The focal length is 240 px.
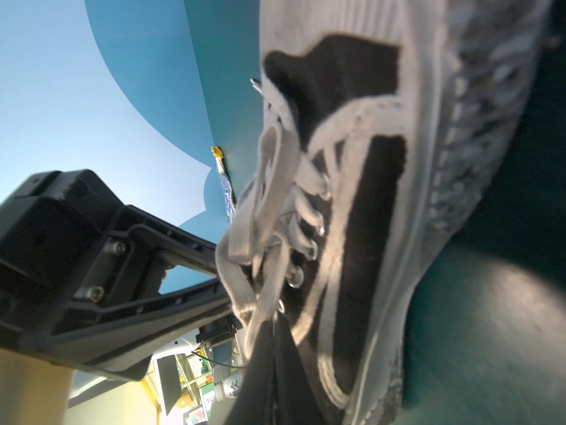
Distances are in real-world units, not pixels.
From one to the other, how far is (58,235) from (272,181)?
4.18 inches

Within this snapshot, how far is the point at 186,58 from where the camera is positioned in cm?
53.6

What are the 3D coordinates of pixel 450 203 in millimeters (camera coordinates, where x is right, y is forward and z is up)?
(43, 65, 2)

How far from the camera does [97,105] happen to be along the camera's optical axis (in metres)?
0.523

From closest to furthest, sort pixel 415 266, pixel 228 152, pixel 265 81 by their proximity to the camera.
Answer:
pixel 415 266
pixel 265 81
pixel 228 152

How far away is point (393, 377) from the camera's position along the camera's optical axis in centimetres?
12.6

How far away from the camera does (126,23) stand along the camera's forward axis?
0.476 meters

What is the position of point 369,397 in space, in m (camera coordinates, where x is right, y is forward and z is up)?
(0.039, 0.117, -0.078)

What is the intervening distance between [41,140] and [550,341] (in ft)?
2.619

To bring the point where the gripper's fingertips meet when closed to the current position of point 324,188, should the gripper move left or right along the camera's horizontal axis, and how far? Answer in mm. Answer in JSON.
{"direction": "right", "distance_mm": 19}

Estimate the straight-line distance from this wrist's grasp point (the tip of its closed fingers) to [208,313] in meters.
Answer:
0.030

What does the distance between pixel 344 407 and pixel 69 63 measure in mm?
721

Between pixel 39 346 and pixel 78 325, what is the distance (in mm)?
13

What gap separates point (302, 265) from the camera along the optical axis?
0.304ft

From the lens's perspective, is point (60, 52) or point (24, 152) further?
point (24, 152)

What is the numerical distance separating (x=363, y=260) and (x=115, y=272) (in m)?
0.122

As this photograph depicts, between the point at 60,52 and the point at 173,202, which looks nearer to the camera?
the point at 60,52

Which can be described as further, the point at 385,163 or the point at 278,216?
the point at 278,216

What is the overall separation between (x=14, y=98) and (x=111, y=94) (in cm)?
18.5

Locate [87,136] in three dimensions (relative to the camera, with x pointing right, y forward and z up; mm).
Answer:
(-478, 544, 173)

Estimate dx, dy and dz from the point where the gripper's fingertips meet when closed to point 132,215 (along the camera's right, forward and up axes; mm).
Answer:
(-80, 35, 42)

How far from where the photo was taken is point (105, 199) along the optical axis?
124 millimetres

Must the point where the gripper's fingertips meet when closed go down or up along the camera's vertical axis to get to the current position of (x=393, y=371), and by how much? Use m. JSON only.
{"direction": "down", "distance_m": 0.028}

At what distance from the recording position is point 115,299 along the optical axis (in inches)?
4.58

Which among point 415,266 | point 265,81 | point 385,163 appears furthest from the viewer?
point 265,81

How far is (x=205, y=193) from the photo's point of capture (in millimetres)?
724

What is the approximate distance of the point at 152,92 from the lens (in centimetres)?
55.1
